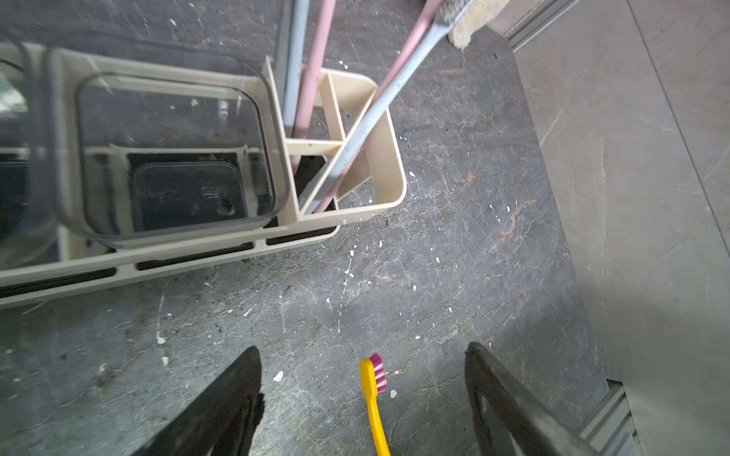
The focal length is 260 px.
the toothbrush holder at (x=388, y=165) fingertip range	11.2 centimeters
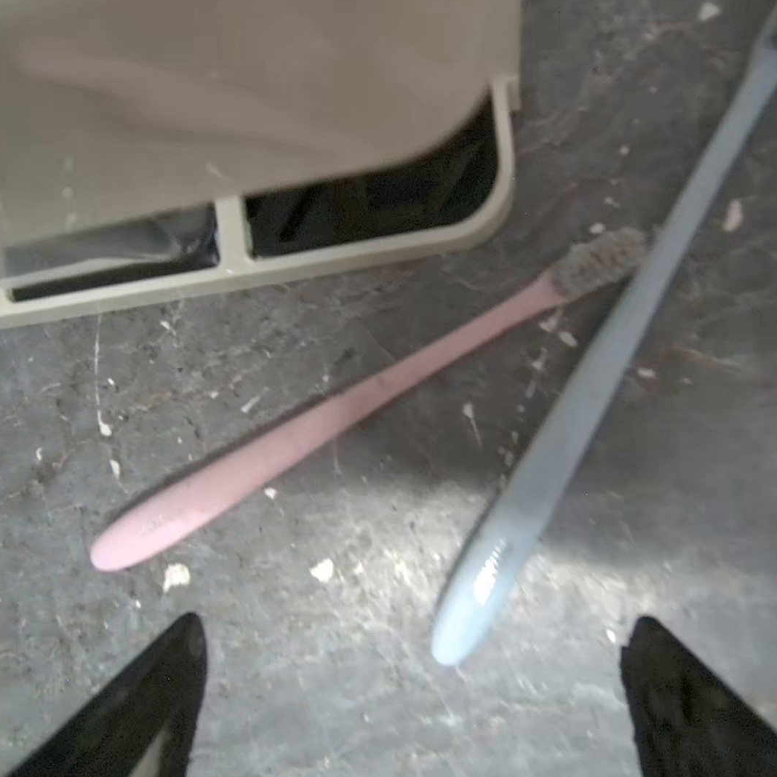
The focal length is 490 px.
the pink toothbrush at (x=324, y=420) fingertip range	6.6 centimeters
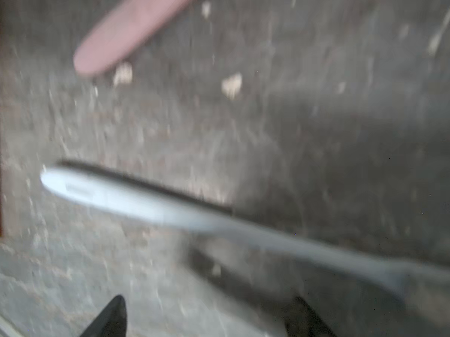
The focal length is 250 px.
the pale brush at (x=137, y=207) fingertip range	5.3 centimeters
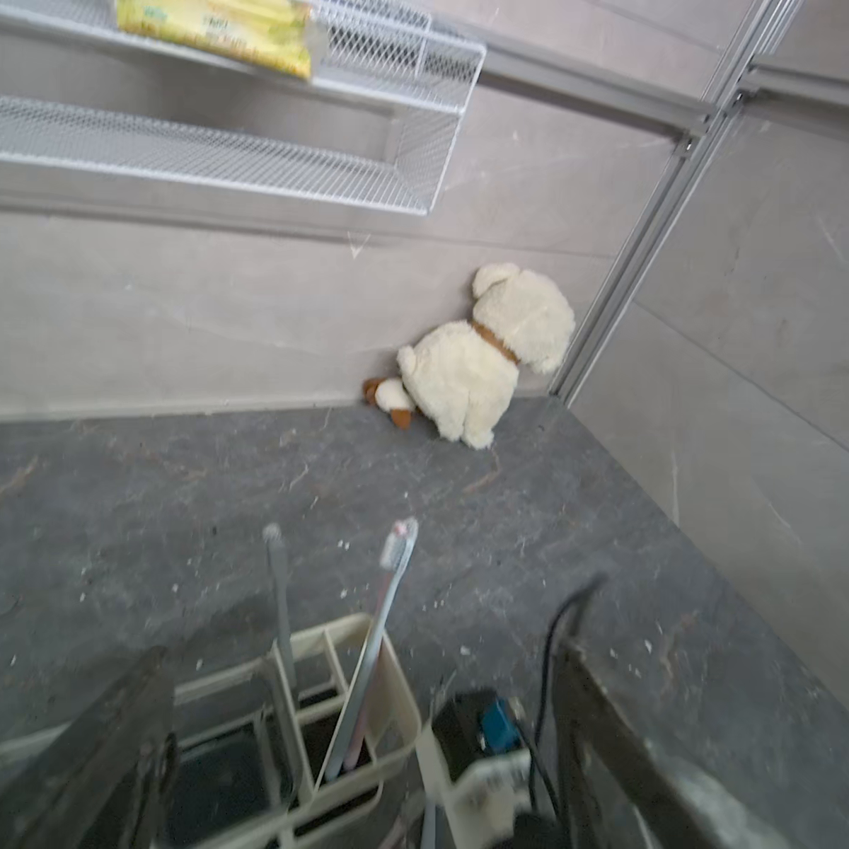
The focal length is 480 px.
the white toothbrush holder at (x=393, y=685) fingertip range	24.4 centimeters
